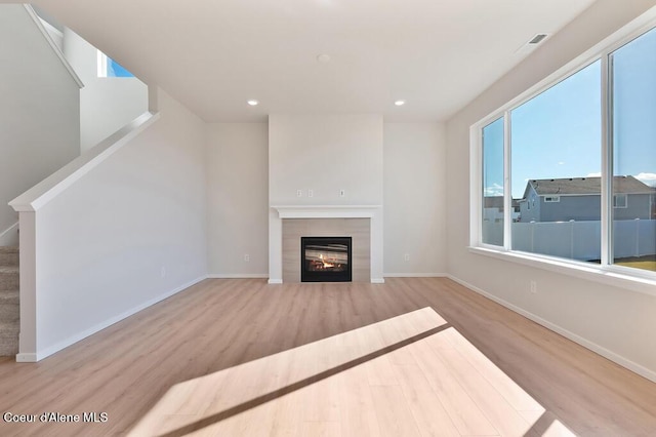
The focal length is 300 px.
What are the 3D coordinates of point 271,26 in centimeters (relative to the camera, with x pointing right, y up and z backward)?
(-49, 167, -258)

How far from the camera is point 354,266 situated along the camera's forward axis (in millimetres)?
4930

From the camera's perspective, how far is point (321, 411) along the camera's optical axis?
5.34ft

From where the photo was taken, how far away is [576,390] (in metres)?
1.82

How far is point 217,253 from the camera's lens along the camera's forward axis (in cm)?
532

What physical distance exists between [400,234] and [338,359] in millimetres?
3452

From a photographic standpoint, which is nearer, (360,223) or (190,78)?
(190,78)

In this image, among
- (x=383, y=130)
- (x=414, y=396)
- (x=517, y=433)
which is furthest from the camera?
(x=383, y=130)

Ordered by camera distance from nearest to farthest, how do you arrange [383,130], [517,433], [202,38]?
[517,433], [202,38], [383,130]

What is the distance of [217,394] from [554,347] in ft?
8.47

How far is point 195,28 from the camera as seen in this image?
2.61m

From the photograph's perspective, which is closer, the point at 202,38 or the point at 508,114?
the point at 202,38

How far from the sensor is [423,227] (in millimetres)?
5371

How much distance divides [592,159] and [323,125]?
11.5 ft

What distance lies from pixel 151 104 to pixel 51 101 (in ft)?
3.86

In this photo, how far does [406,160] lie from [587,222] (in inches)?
123

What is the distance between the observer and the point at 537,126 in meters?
3.20

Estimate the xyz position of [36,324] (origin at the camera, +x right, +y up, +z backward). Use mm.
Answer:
(-2204, -802, -2244)

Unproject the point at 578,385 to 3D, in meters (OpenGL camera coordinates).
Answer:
(1.58, -1.05, -1.88)

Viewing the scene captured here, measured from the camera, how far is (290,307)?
11.7ft

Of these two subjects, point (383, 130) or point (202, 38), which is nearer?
point (202, 38)

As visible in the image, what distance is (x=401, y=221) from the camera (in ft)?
17.6

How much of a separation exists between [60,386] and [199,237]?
3214 mm
